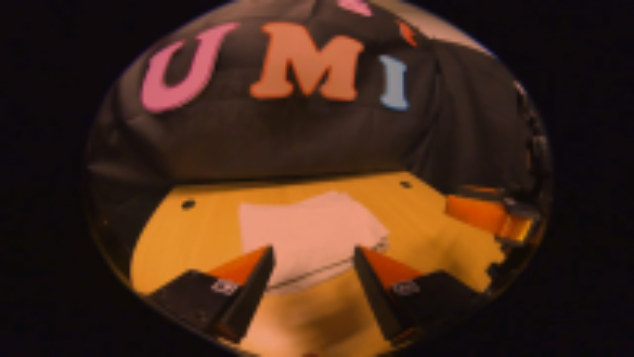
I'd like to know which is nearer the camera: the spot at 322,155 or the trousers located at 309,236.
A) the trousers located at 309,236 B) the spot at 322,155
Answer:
A
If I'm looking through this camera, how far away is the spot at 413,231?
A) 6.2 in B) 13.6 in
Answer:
B
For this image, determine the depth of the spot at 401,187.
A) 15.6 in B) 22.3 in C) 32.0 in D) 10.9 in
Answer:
B
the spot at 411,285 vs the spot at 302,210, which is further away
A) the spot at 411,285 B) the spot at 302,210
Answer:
B
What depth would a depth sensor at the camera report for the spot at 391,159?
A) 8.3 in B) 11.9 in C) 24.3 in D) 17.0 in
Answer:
C
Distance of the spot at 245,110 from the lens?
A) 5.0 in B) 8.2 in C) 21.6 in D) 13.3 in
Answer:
D
